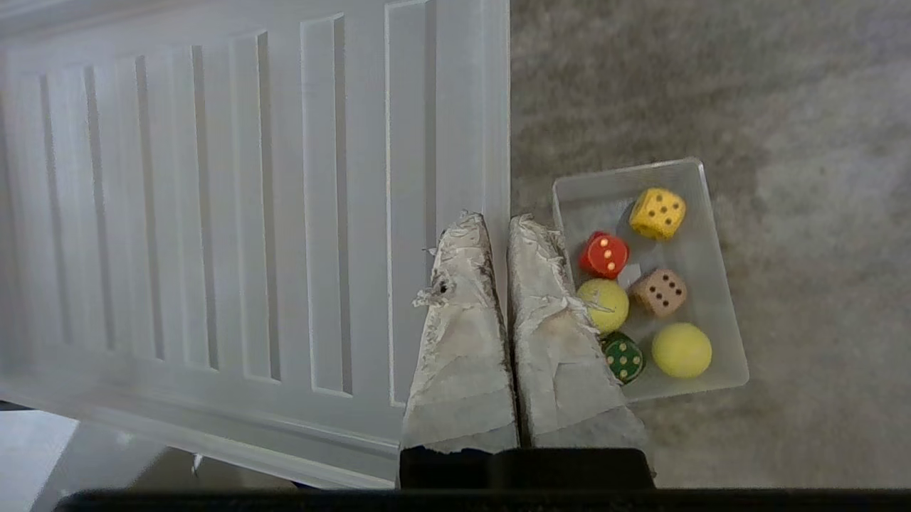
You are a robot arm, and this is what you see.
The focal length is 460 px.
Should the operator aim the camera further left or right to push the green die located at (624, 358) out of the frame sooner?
Left
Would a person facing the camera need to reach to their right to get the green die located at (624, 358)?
No
